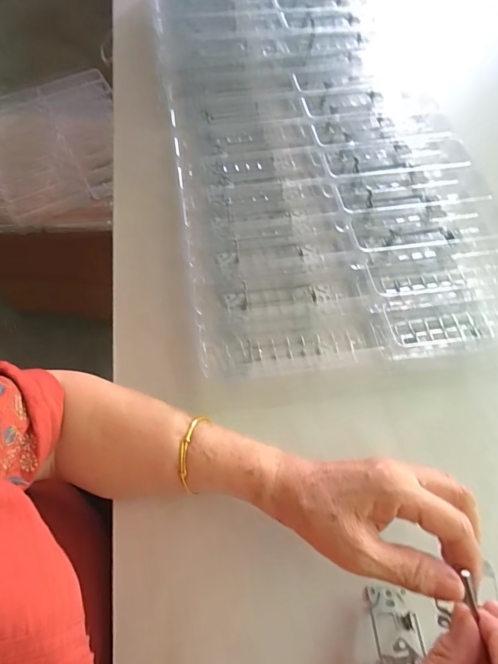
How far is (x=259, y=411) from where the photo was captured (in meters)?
0.40

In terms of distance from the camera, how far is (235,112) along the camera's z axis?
499mm

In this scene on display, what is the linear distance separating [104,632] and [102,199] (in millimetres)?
769

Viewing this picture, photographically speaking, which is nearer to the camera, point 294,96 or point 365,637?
point 365,637

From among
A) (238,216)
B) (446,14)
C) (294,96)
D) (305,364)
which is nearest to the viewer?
(305,364)

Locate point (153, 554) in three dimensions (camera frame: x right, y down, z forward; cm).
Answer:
(-8.9, 20.0, 33.8)

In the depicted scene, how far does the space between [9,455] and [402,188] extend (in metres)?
0.48

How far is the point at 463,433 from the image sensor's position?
1.325 feet

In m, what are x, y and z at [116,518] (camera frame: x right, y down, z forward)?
(-0.125, 0.172, 0.342)

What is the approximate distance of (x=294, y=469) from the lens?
0.29 meters

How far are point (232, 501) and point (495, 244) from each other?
375 millimetres

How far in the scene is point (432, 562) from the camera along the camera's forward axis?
0.843ft

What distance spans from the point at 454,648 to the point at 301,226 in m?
0.36

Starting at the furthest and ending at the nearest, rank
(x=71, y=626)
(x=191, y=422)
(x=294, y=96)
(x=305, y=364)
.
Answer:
(x=294, y=96) > (x=305, y=364) > (x=191, y=422) > (x=71, y=626)

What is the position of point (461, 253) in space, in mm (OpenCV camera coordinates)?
(217, -82, 425)

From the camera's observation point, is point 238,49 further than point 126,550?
Yes

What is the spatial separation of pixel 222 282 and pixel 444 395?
0.828 ft

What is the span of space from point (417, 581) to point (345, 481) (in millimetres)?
66

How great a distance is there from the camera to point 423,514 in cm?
25.9

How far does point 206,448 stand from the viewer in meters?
0.31

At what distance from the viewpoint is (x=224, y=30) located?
0.50m

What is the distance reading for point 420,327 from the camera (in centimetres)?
38.9

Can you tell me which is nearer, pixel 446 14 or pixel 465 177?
pixel 465 177
